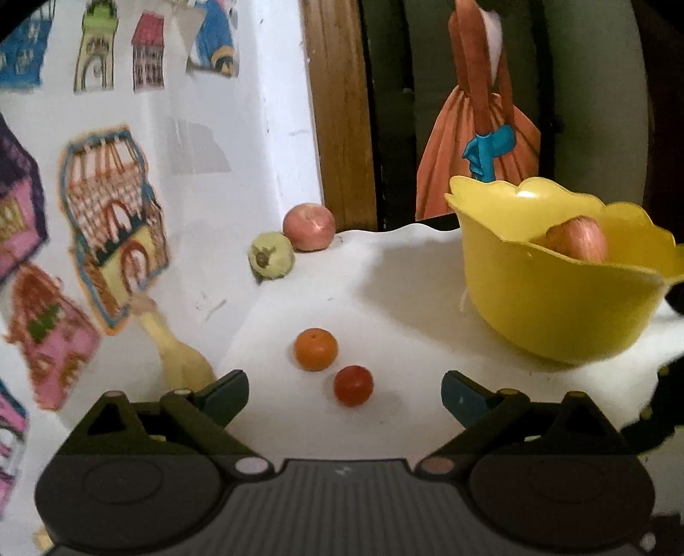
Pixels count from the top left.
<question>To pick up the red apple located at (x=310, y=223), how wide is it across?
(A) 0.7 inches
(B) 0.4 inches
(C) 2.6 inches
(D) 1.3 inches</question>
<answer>(C)</answer>
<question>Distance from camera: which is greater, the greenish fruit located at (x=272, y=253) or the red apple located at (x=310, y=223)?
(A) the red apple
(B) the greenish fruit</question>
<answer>(A)</answer>
